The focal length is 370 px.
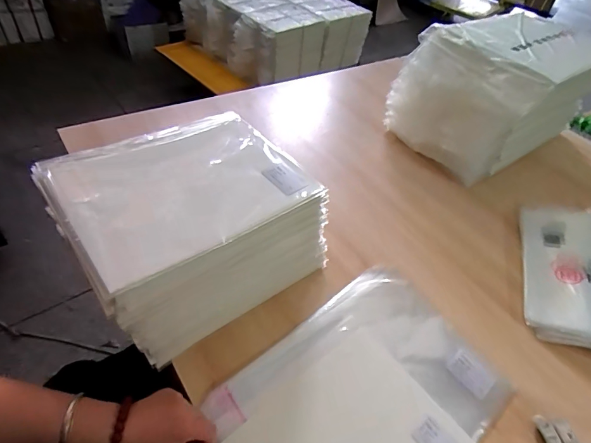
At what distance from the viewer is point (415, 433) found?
1.525 ft

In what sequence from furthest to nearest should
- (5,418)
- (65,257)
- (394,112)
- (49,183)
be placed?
(65,257) → (394,112) → (49,183) → (5,418)

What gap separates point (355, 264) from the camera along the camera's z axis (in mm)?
670

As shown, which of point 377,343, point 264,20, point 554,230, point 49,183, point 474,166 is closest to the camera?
point 49,183

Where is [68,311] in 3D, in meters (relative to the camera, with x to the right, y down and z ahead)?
(-0.826, 0.325, 1.353)

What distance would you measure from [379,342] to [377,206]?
297 mm

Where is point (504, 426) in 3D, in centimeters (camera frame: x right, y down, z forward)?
(26.9, 26.5, 48.3)

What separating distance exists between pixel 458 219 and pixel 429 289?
17.7cm

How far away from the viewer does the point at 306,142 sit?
920 mm

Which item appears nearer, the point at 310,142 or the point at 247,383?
the point at 247,383

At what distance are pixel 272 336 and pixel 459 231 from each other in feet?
1.37

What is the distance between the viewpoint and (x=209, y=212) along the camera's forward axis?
450mm

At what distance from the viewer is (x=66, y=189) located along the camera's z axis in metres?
0.45

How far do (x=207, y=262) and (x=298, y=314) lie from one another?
208mm

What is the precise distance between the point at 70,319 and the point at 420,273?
1261 mm

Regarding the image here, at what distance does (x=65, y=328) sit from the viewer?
132.7 cm

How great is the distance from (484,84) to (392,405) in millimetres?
633

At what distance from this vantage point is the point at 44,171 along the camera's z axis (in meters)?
0.47

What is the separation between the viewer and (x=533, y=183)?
854mm

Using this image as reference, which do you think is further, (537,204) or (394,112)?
(394,112)

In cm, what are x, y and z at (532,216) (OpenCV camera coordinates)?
(47.7, -1.0, 75.6)

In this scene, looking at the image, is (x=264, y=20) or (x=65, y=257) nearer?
(x=65, y=257)

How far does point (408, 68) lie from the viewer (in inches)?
32.89
